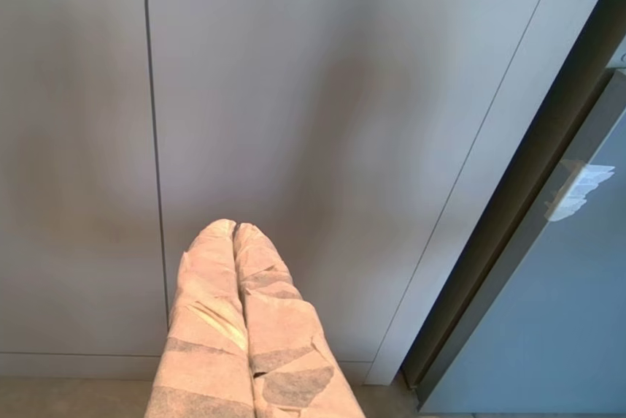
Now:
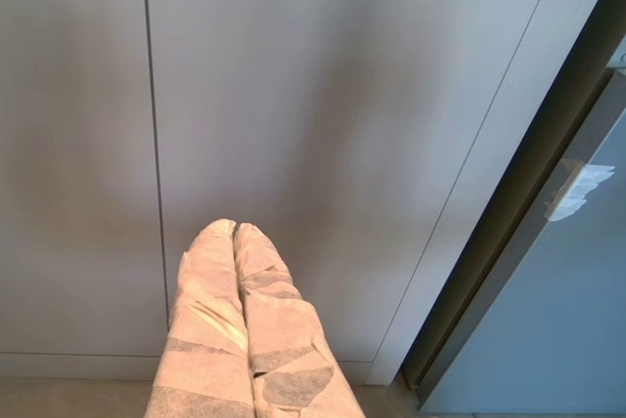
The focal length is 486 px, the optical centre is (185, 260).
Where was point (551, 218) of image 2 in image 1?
[551, 219]
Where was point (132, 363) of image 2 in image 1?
[132, 363]
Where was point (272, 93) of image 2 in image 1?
[271, 93]
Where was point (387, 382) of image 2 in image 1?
[387, 382]
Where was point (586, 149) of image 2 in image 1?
[586, 149]
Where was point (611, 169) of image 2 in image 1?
[611, 169]
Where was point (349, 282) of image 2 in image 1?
[348, 282]
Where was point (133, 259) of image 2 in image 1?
[132, 259]
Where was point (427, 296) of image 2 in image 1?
[427, 296]
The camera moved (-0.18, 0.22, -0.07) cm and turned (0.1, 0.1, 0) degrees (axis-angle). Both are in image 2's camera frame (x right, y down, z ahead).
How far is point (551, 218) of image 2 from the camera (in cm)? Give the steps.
Match in image 1: (551, 219)
Lens distortion: small
Corrected for the turn = (551, 219) rotated by (-0.1, -0.1, 0) degrees = (550, 220)
Parallax in y = 220 − 218 = 2 px, too small to triangulate
Depth by eye ≈ 68.3 cm
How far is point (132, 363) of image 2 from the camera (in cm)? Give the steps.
Match in image 1: (132, 363)
Lens distortion: small
Corrected for the turn = (132, 363) rotated by (-0.1, -0.1, 0) degrees = (131, 364)
Parallax in x = 131 − 132 = -1 px, too small to triangulate
Depth by eye ≈ 111.6 cm
